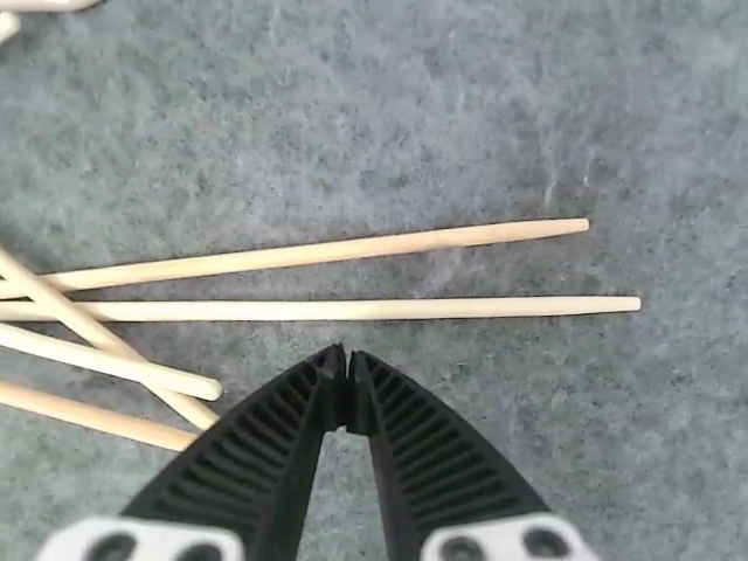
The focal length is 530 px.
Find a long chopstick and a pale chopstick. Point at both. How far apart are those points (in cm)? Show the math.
Long chopstick: at (78, 321), depth ≈ 14.4 cm
Pale chopstick: at (399, 244), depth ≈ 15.5 cm
Difference in the image plane ≈ 9.0 cm
Depth difference = 15.5 - 14.4 = 1.1 cm
Total distance = √(difference in the image plane² + depth difference²) = √(9.0² + 1.1²) = 9.1 cm
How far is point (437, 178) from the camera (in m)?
0.158
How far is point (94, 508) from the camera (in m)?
0.151
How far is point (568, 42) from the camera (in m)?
0.159
